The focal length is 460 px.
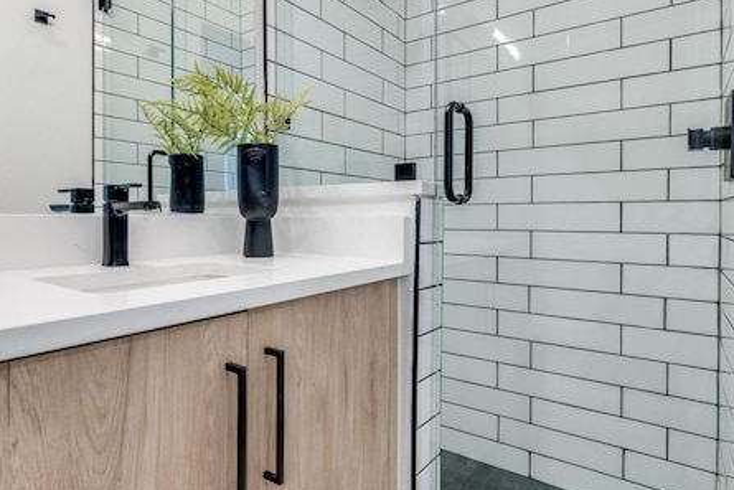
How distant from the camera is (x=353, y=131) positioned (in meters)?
1.68

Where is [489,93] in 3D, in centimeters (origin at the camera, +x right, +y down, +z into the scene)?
(49, -62, 190)

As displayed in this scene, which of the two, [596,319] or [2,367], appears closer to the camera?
[2,367]

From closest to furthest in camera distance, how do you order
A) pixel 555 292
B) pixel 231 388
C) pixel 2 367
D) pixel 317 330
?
pixel 2 367
pixel 231 388
pixel 317 330
pixel 555 292

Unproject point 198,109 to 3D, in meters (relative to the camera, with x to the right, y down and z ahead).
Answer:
(-0.45, -0.36, 1.15)

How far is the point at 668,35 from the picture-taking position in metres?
1.60

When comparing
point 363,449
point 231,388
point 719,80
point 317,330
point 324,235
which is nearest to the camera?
point 231,388

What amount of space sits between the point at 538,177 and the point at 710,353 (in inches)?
30.1

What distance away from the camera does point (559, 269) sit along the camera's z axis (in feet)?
5.96

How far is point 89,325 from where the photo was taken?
47 cm

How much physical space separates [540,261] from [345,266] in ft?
3.61

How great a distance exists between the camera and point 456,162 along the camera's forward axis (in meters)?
1.95

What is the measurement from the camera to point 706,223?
5.21 feet

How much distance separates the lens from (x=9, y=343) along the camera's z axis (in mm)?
411

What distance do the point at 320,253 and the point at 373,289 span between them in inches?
10.4

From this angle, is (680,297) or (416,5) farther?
(416,5)

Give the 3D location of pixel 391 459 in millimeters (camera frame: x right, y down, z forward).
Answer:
(49, 492, 1110)

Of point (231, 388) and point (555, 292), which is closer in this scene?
point (231, 388)

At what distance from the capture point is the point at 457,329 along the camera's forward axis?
200cm

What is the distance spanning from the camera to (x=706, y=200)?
1581 mm

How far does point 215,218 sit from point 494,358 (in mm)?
1264

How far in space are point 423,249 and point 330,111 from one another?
2.28 feet

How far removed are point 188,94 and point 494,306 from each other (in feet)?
4.60
